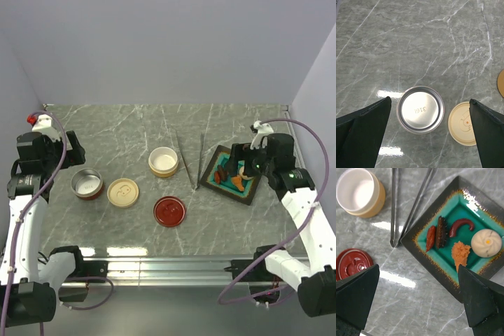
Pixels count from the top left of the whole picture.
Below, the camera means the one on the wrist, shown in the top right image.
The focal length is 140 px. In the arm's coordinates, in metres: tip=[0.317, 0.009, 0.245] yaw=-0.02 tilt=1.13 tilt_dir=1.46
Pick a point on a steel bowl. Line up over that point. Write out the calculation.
Steel bowl: at (420, 109)
Where the gripper would land: (417, 110)
Gap right in the picture ≈ 0.009 m
Gap up in the picture ≈ 0.003 m
Picture right, in the arm's axes = (cos(yaw), sin(yaw)) = (cos(-0.02), sin(-0.02)) = (1.000, -0.020)
Picture up, in the arm's axes = (-sin(yaw), cos(yaw)) = (0.020, 1.000)
Move = gap right × picture right + gap up × picture up = 0.009 × (1.000, -0.020) + 0.003 × (0.020, 1.000) = (0.009, 0.003) m
Goal = tip + move = (0.317, 0.009) + (0.009, 0.003) = (0.326, 0.012) m
Length of the move = √(0.009² + 0.003²) = 0.009 m
Already lined up (within 0.02 m)? 0.009 < 0.02, so yes
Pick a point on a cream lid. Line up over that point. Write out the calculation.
Cream lid: at (462, 123)
Where the gripper would land: (417, 110)
Gap right in the picture ≈ 0.125 m
Gap up in the picture ≈ -0.032 m
Picture right, in the arm's axes = (cos(yaw), sin(yaw)) = (cos(-0.02), sin(-0.02)) = (1.000, -0.020)
Picture up, in the arm's axes = (-sin(yaw), cos(yaw)) = (0.020, 1.000)
Move = gap right × picture right + gap up × picture up = 0.125 × (1.000, -0.020) + (-0.032) × (0.020, 1.000) = (0.124, -0.035) m
Goal = tip + move = (0.317, 0.009) + (0.124, -0.035) = (0.441, -0.026) m
Length of the move = √(0.124² + (-0.035)²) = 0.129 m
Already lined up (within 0.02 m)? 0.129 ≥ 0.02, so no
